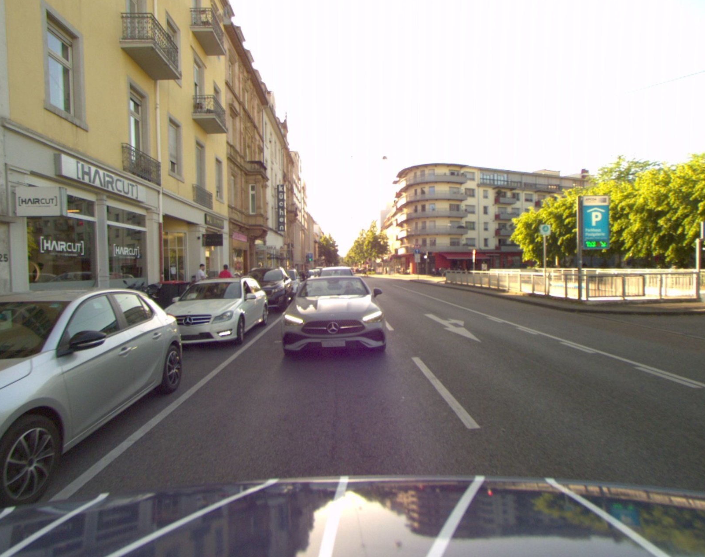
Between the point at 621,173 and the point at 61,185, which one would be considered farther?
the point at 621,173

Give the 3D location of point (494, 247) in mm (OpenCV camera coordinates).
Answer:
(24895, -5374, 70828)

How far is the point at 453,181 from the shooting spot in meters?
65.3

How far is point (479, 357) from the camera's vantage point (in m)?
7.18

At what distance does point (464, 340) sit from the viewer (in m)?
8.72

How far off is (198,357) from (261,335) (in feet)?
8.10

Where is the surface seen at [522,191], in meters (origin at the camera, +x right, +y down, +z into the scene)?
(30.85, -15.90, 73.47)

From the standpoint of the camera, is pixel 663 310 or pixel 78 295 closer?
pixel 78 295

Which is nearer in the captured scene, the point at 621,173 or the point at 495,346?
the point at 495,346

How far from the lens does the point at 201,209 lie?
61.4 feet

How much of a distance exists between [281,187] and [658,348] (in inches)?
1437

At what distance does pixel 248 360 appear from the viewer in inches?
297

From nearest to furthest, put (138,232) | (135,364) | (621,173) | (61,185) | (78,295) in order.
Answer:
(135,364)
(61,185)
(78,295)
(138,232)
(621,173)

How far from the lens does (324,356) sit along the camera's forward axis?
20.7 feet

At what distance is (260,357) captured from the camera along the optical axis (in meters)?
7.70

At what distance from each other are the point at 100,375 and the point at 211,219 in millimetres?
17606

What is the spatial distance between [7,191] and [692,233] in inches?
1146

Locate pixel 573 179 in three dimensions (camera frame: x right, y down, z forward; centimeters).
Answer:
(4311, -1936, 7901)

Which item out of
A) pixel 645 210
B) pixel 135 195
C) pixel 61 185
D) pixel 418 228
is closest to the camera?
pixel 61 185

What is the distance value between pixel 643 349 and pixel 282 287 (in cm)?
1051

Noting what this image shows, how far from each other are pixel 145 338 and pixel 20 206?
5.79m

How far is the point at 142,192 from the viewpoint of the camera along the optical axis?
13.0 m

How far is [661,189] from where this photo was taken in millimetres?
24504
